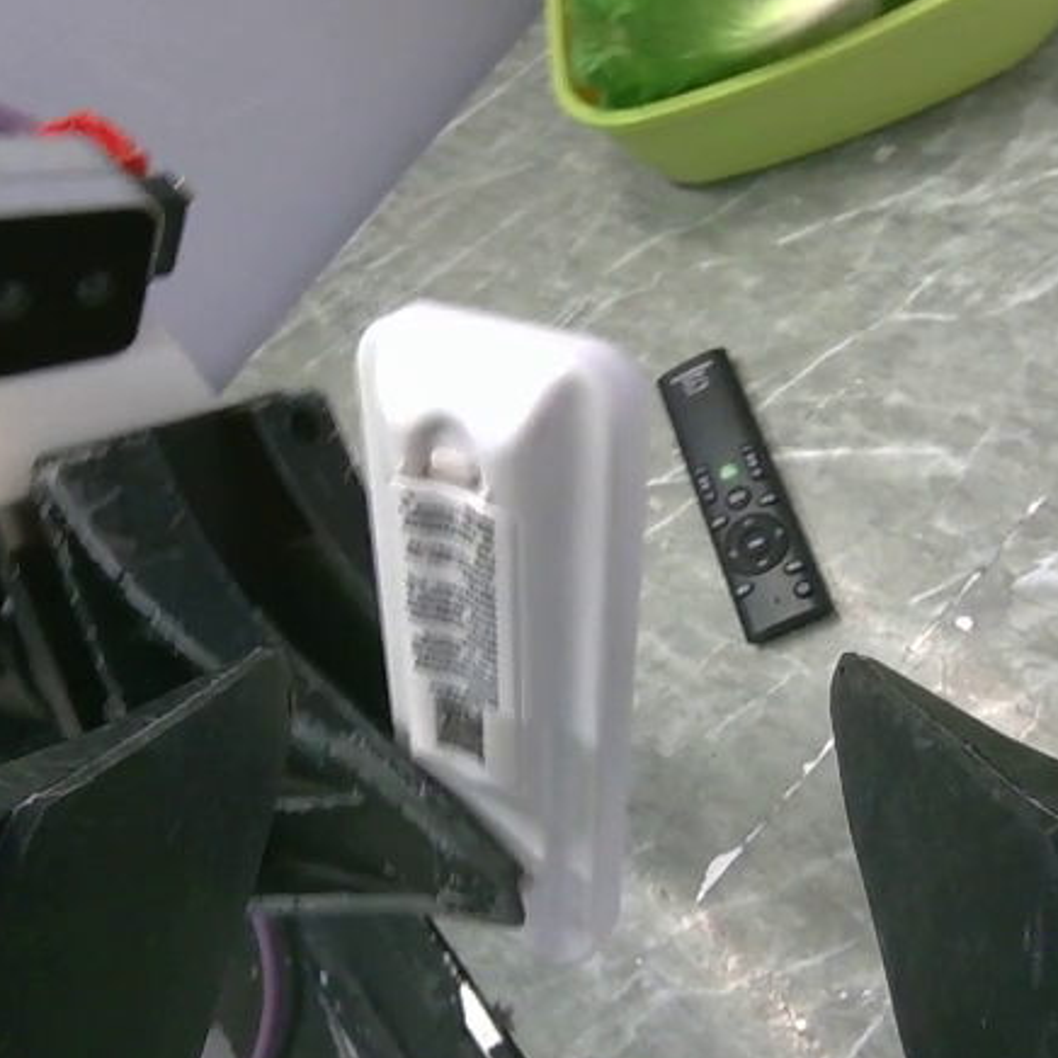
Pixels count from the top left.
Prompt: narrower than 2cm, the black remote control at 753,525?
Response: nope

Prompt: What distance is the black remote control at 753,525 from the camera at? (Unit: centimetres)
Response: 43

